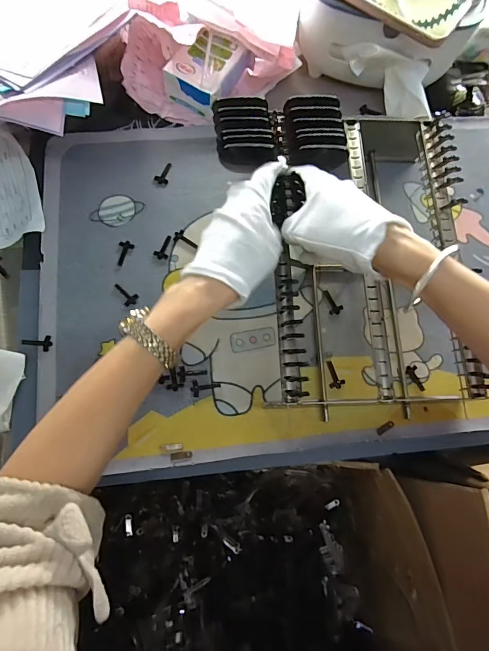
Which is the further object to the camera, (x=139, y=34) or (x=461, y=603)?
(x=139, y=34)

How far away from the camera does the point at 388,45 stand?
431 mm

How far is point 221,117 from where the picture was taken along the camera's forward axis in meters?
0.37

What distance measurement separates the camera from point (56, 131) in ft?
1.19

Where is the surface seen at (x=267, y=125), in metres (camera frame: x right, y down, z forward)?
(0.022, -0.191, 0.365)

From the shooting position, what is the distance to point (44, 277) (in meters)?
0.41

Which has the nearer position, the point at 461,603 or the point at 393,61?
the point at 461,603

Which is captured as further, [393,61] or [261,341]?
[393,61]

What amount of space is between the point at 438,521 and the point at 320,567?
5.82 inches

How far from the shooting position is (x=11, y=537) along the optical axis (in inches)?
8.83

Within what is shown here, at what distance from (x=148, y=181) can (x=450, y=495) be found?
1.533 ft

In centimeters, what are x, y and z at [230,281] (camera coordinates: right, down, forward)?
(-1.1, -3.5, 30.1)

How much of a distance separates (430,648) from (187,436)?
1.069 feet

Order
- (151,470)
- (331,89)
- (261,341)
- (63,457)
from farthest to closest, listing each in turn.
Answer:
1. (331,89)
2. (261,341)
3. (151,470)
4. (63,457)

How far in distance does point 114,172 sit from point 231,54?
0.20 metres

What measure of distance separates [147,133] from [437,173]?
34.0cm

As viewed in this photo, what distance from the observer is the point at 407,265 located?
272 mm

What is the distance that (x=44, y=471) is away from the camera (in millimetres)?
251

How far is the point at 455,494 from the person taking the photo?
373 mm

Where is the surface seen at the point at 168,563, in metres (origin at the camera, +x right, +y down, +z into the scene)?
(-0.083, 0.258, 0.415)

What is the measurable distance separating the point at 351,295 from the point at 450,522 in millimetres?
250

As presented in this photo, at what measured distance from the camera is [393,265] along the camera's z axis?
27.6 centimetres

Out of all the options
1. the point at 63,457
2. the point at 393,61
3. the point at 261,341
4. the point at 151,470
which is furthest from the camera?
the point at 393,61
